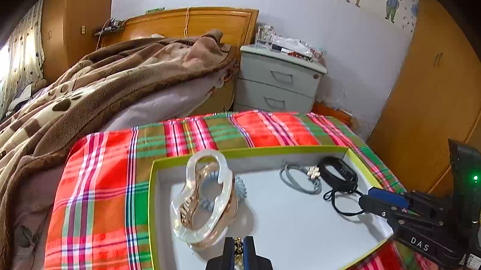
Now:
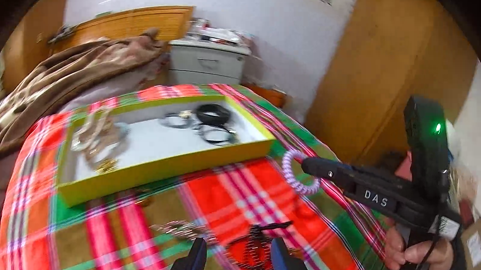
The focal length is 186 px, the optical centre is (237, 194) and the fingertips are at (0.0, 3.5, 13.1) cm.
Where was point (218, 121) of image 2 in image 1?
[348, 188]
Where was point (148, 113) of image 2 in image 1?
[264, 162]
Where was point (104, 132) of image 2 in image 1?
[225, 210]
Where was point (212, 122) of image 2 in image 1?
[341, 188]
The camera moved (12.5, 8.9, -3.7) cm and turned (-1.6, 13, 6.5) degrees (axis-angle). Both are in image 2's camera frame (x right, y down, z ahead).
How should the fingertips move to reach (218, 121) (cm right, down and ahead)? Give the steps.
Match in image 1: (348, 188)
Lens distortion: too large to triangulate
Depth by eye: about 28.2 cm
Right of the camera: about -3.2 cm
Down from the camera: about -11.7 cm
From the fingertips = (right, down, depth) - fingertips = (-3.2, -11.7, 28.2) - (0.0, 3.5, 13.1) = (-3.2, -15.2, 15.1) cm
Would the fingertips close on that exact spot? no
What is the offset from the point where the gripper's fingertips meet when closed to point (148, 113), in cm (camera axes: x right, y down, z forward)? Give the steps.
Match in image 1: (264, 162)
Lens distortion: too large to triangulate
Depth by eye: about 25.8 cm
Right of the camera: about -14.8 cm
Down from the camera: about -13.4 cm
From the fingertips = (right, down, depth) - fingertips = (-14.8, -13.4, 25.8) - (0.0, 3.5, 13.1) = (-14.8, -16.9, 12.7) cm
Would the fingertips close on that exact spot? no
